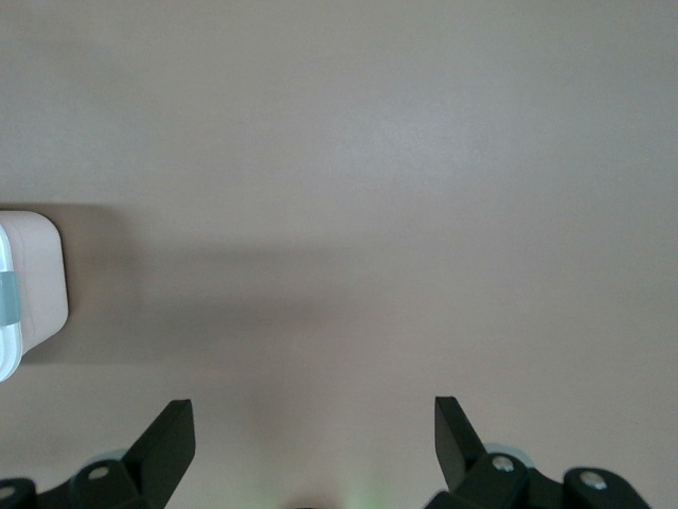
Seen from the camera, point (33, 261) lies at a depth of 0.55 m.
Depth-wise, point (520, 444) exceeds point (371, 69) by 0.09 m.
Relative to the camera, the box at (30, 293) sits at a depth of 0.54 m.
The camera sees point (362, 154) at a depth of 0.60 m.
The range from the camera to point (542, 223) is 0.61 m.
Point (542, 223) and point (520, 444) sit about 0.37 m from each other.
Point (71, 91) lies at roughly 0.59 m from the camera.
